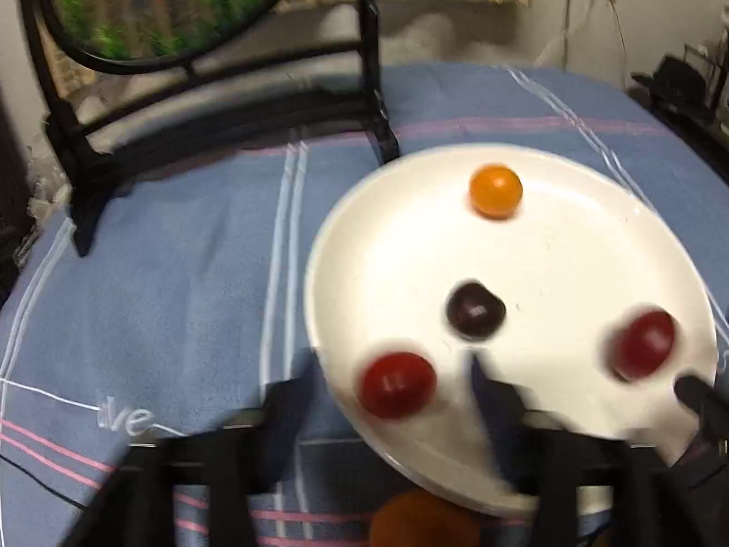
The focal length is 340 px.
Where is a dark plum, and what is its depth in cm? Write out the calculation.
Location: (475, 310)
Edge pixels: (450, 294), (497, 331)
Size in the image = sqrt((497 - 450)^2 + (331 - 294)^2) = 60 px
Physical size ≈ 3.1 cm
Distance = focal length * physical size / size in the image = 340 * 3.1 / 60 = 17.6 cm
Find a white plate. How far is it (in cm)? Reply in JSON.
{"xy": [558, 259], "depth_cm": 21.1}
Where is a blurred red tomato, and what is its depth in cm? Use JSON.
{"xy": [399, 384], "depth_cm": 12.4}
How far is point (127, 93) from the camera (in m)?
0.71
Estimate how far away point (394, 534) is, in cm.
9.7
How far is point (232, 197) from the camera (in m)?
0.27
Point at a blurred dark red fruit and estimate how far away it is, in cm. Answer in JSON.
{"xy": [641, 345], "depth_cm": 13.4}
